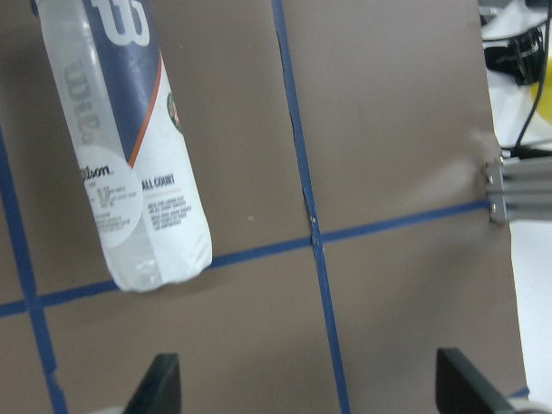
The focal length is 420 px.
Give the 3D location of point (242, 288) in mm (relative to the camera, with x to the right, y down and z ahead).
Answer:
(-30, 72, 370)

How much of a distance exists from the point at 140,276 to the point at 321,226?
0.179 m

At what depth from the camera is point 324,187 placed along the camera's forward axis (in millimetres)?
397

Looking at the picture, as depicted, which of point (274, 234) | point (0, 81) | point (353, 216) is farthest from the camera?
point (353, 216)

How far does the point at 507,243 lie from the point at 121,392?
425 mm

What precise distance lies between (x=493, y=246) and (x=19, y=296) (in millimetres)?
463

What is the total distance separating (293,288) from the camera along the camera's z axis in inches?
15.25

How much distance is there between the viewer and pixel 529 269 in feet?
1.852

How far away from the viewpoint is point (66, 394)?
32.2cm

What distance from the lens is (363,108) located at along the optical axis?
41.1 cm

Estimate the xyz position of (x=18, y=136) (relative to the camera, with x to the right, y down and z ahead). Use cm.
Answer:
(-19.0, -5.2, 30.8)

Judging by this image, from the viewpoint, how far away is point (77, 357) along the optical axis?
0.324 meters

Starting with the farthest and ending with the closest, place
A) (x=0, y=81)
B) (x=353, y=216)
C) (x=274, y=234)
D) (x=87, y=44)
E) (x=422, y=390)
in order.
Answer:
(x=422, y=390)
(x=353, y=216)
(x=274, y=234)
(x=0, y=81)
(x=87, y=44)

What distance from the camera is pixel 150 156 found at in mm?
270

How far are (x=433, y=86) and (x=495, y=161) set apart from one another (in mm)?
105

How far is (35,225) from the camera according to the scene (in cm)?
31.3

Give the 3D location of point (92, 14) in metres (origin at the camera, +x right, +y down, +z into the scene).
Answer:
(-0.111, -0.117, 0.255)

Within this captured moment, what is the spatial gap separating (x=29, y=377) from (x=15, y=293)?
0.065 m

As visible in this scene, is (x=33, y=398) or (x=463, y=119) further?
(x=463, y=119)

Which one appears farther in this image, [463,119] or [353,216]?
[463,119]

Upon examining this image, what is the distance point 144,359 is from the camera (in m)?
0.342

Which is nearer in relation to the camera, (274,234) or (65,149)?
(65,149)

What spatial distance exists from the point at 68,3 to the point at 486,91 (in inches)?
16.30
